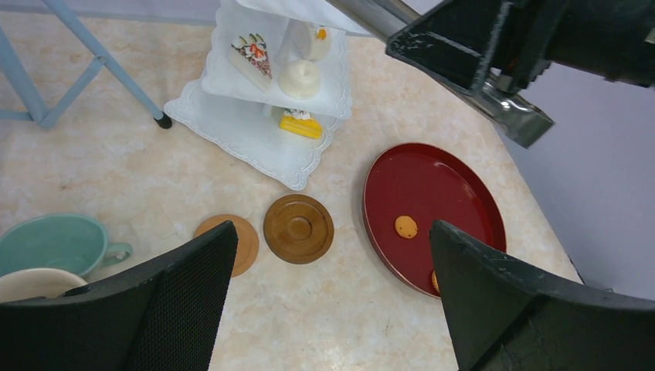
Q: If you counted objects on each side of the photo's vertical midline, which side's count, left or right, would leave out the teal cup at pixel column 60, row 241?
A: Right.
Q: If the robot's rightward approach in the camera view was meant to end in line with the cake slice at pixel column 249, row 59, which error did it make, stopped short or overshot?
A: Overshot.
Q: Starting your eye at the orange disc at pixel column 249, row 239 in the image and moving it to the teal cup at pixel column 60, row 241, does your gaze move left or right?
A: Left.
Q: If this picture were rotated 90 degrees counterclockwise, which of the teal cup at pixel column 60, row 241 or the cake slice at pixel column 249, row 59 would be further left?
A: The cake slice.
Q: Would the cake slice at pixel column 249, row 59 have a smaller row number than the teal cup at pixel column 60, row 241 in an image array where row 0 is the top?
A: Yes.
